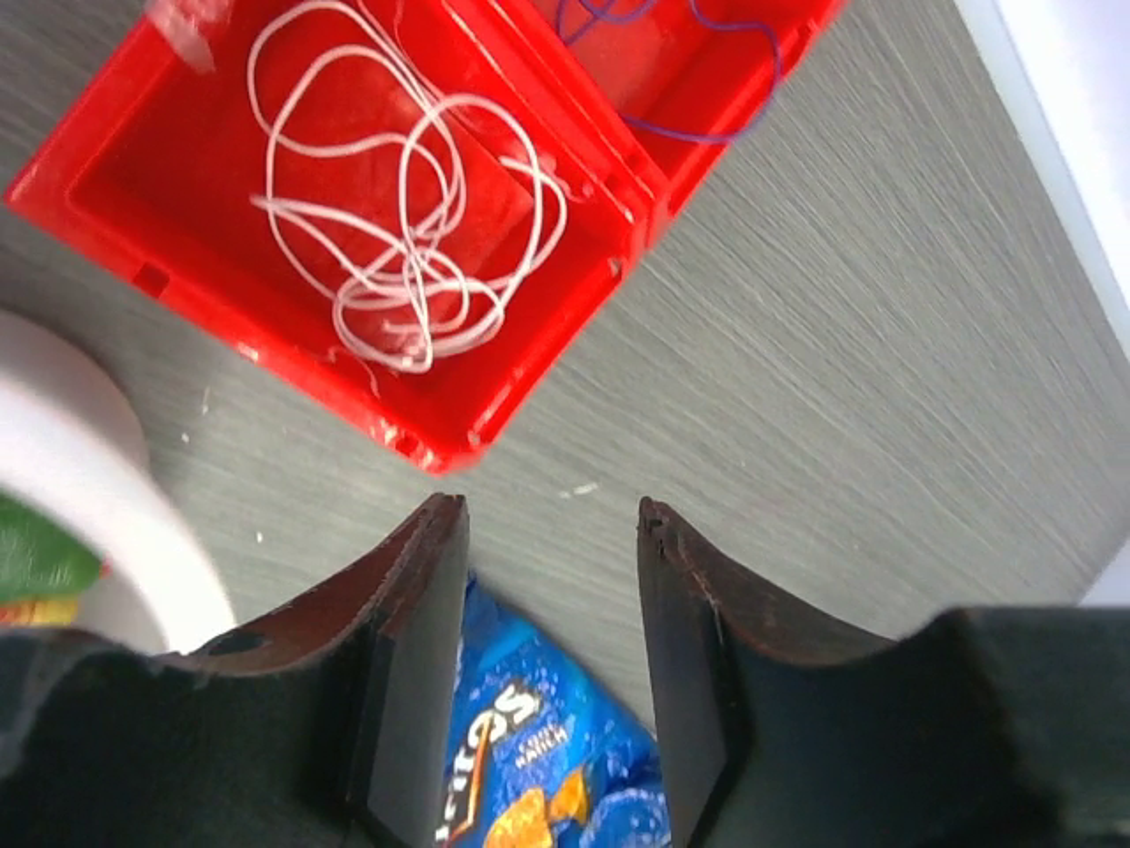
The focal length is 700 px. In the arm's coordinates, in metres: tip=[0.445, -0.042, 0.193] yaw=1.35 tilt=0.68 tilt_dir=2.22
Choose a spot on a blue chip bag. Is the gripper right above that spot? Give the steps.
Blue chip bag: pixel (551, 764)
Going straight down, the gripper lands at: (364, 335)
Error right in the image ≈ 0.080 m
Error up in the image ≈ -0.264 m
Image right, in the arm's axes = (cos(yaw), sin(yaw)) = (cos(1.35), sin(1.35)) = (0.219, 0.976)
Image up, in the arm's axes = (-sin(yaw), cos(yaw)) = (-0.976, 0.219)
Move = error right * image right + error up * image up = 0.080 * (0.219, 0.976) + (-0.264) * (-0.976, 0.219) = (0.275, 0.020) m
Target = tip + move = (0.445, -0.042) + (0.275, 0.020) = (0.720, -0.022) m
Distance to move = sqrt(0.275^2 + 0.020^2) = 0.276 m
Lined up (within 0.02 m)? 0.276 >= 0.02, so no
